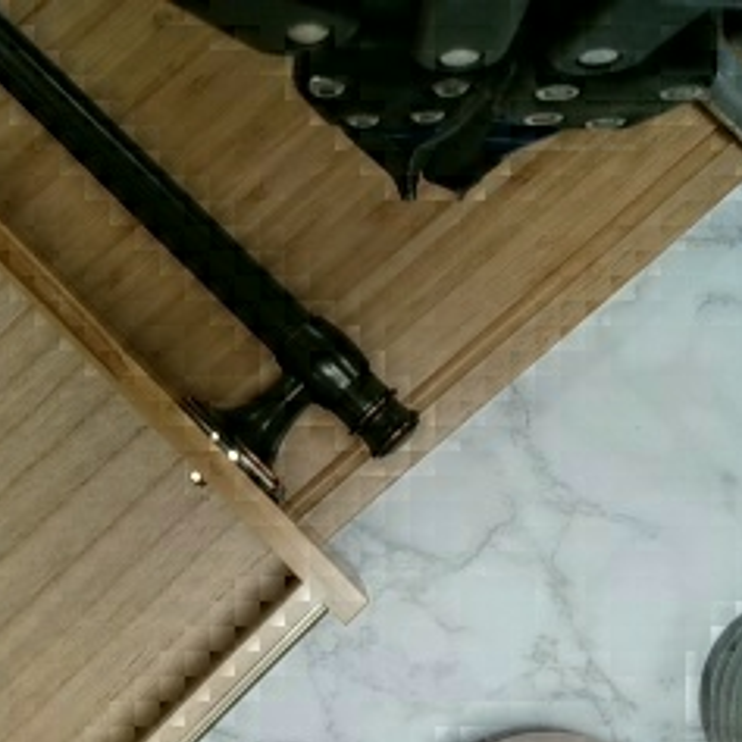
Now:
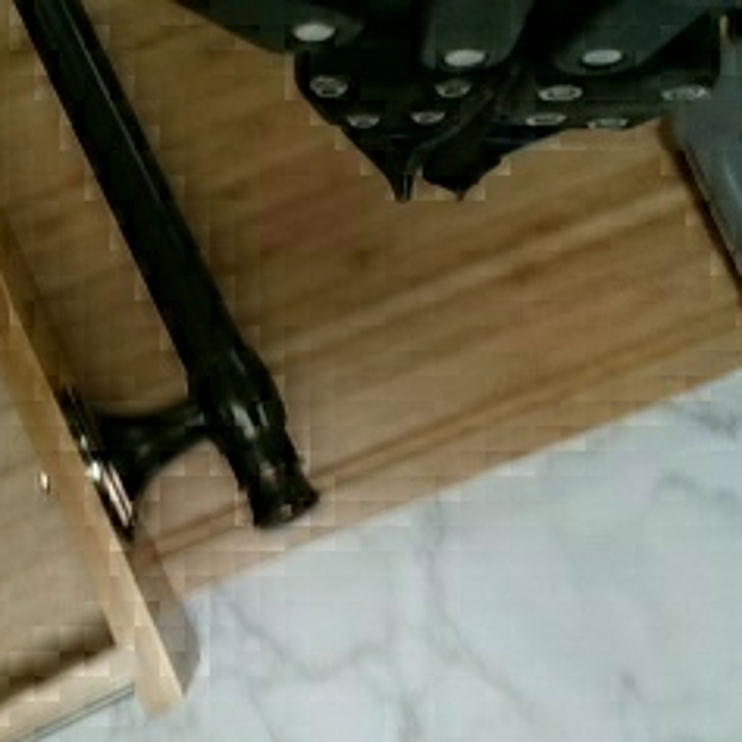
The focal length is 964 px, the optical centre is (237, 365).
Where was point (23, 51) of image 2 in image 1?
[45, 148]
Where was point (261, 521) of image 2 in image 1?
[379, 451]
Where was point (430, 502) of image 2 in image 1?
[509, 392]
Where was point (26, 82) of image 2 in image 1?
[54, 169]
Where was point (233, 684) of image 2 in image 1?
[399, 598]
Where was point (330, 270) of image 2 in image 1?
[356, 229]
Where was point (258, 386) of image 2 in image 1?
[336, 344]
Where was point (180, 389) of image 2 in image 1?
[271, 371]
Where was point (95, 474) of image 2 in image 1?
[235, 457]
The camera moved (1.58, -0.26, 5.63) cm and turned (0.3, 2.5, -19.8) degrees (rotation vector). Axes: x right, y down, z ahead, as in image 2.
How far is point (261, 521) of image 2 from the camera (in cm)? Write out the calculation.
Match in image 1: (379, 451)
Lens distortion: small
Corrected for the turn = (379, 451) rotated by (-0.3, -2.5, 19.8) degrees = (299, 491)
Parallax in x = 299 - 261 = 38 px
Pixels from centre = 299 - 237 = 62 px
Depth = (focal length * move right - pixels from centre * move ahead) / parallax = (964 * 1.58 - 62 * 5.63) / 38 = (1523.12 - 349.06) / 38 = 1174.06 / 38 = 30.9 cm
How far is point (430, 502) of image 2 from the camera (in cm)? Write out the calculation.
Match in image 1: (509, 392)
Lens distortion: small
Corrected for the turn = (509, 392) rotated by (-0.3, -2.5, 19.8) degrees = (439, 479)
Parallax in y = 479 - 502 = -23 px
Pixels from centre = 479 - 365 = 114 px
Depth = (focal length * move down - pixels from centre * move ahead) / parallax = (964 * (-0.26) - 114 * 5.63) / (-23) = (-250.64 - 641.82) / (-23) = -892.46 / (-23) = 38.8 cm
